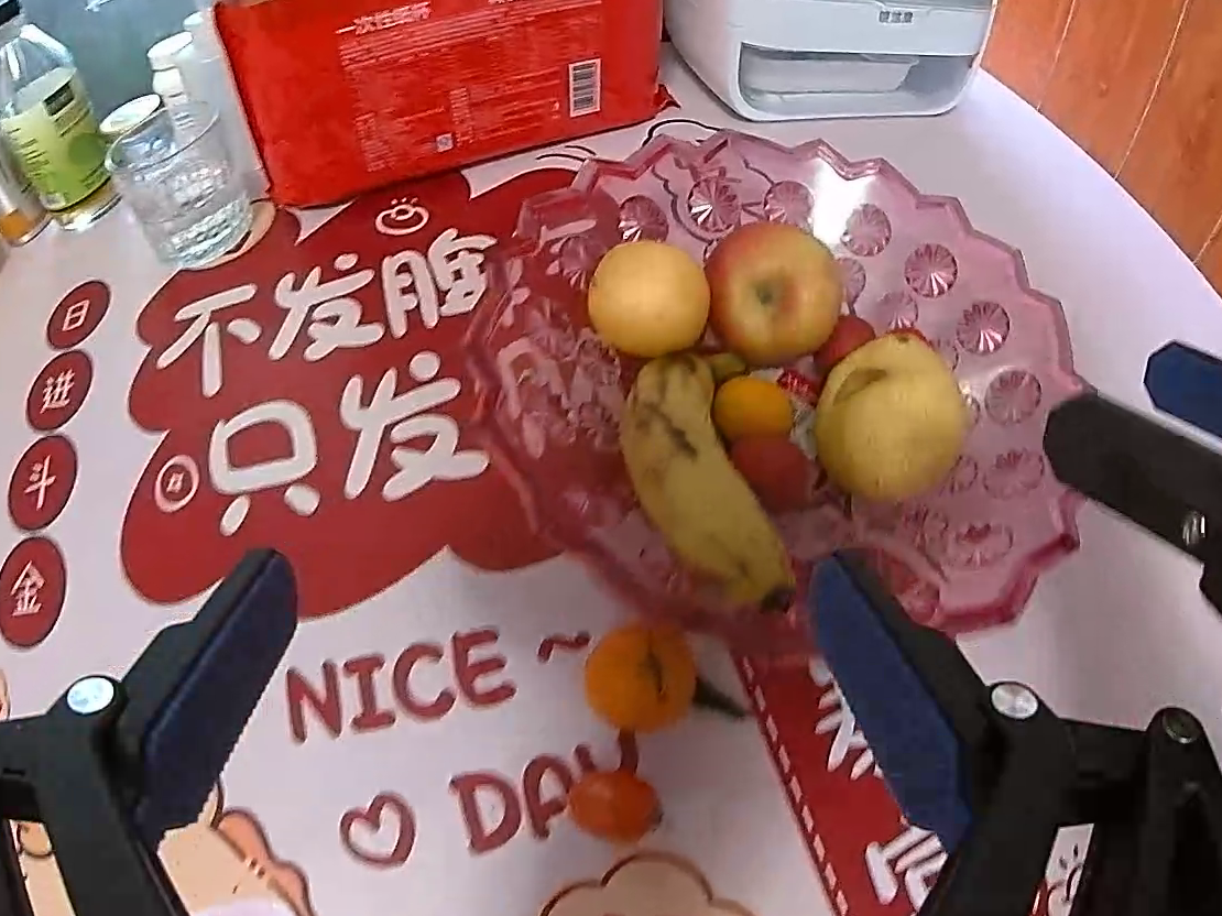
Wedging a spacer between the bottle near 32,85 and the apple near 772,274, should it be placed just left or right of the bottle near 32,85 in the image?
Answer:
right
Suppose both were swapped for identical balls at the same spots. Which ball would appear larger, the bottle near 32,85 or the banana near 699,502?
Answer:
the banana
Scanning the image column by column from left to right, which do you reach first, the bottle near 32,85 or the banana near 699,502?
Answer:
the bottle
